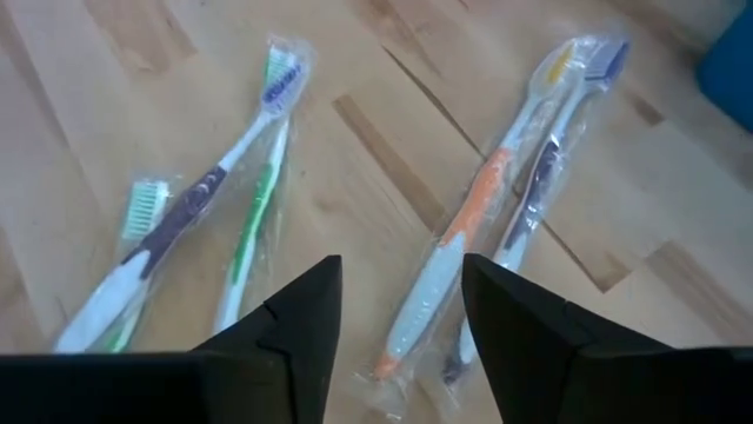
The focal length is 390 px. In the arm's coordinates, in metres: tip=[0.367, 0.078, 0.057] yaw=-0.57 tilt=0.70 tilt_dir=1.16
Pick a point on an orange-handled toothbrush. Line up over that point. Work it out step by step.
Orange-handled toothbrush: pixel (453, 265)
Where the gripper would land: (417, 299)
Error right in the picture ≈ 0.016 m
Error up in the picture ≈ 0.014 m
Picture right, in the arm's axes = (cos(yaw), sin(yaw)) = (cos(-0.57), sin(-0.57)) = (0.842, -0.540)
Picture up, in the arm's axes = (-sin(yaw), cos(yaw)) = (0.540, 0.842)
Move = error right × picture right + error up × picture up = 0.016 × (0.842, -0.540) + 0.014 × (0.540, 0.842) = (0.021, 0.003) m
Goal = tip + move = (0.367, 0.078) + (0.021, 0.003) = (0.388, 0.081) m
Distance to move = √(0.021² + 0.003²) = 0.021 m
Lined up before the move (within 0.02 m)? 0.021 ≥ 0.02, so no
